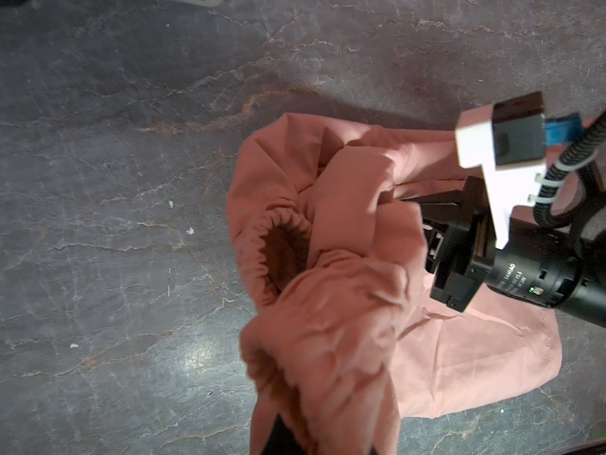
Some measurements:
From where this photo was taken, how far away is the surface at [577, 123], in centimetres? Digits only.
12.5

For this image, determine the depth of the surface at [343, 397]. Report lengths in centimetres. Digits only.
7.0

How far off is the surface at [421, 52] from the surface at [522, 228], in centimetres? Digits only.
21.6

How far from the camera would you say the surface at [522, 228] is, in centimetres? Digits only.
18.7

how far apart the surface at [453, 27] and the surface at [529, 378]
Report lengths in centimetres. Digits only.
39.5

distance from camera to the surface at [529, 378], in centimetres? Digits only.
28.1

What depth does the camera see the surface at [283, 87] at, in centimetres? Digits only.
26.0

